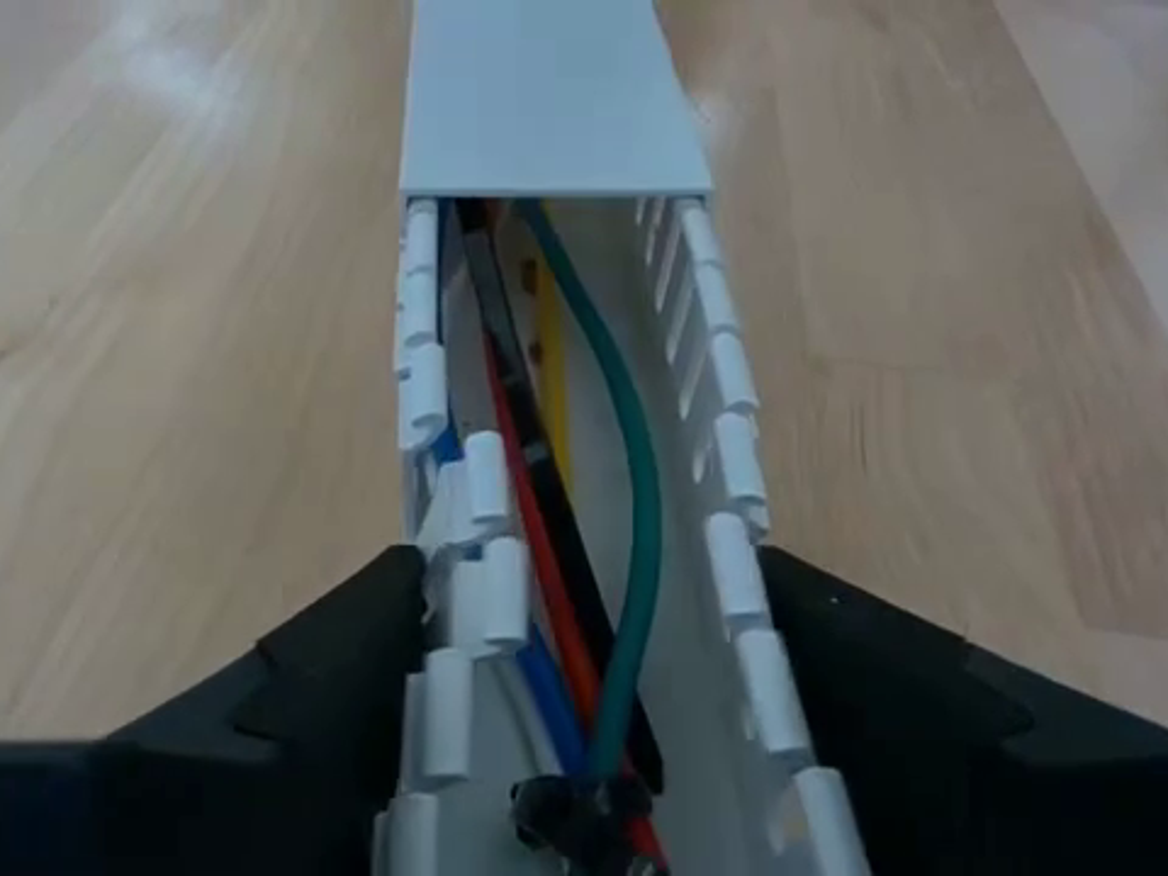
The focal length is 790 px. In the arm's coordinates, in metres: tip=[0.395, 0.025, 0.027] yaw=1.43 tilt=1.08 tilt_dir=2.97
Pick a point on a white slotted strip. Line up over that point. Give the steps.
White slotted strip: at (738, 577)
Spot straight below the gripper: (586, 617)
Error right in the picture ≈ 0.014 m
Error up in the picture ≈ -0.010 m, ignoring height (the point only appears above the landing spot because of the viewpoint)
Picture right, in the arm's axes = (cos(yaw), sin(yaw)) = (cos(1.43), sin(1.43)) = (0.140, 0.990)
Picture up, in the arm's axes = (-sin(yaw), cos(yaw)) = (-0.990, 0.140)
Move = error right × picture right + error up × picture up = 0.014 × (0.140, 0.990) + (-0.010) × (-0.990, 0.140) = (0.012, 0.012) m
Goal = tip + move = (0.395, 0.025) + (0.012, 0.012) = (0.407, 0.037) m
Length of the move = √(0.012² + 0.012²) = 0.017 m
Lined up already (within 0.02 m)? 0.017 < 0.02, so yes
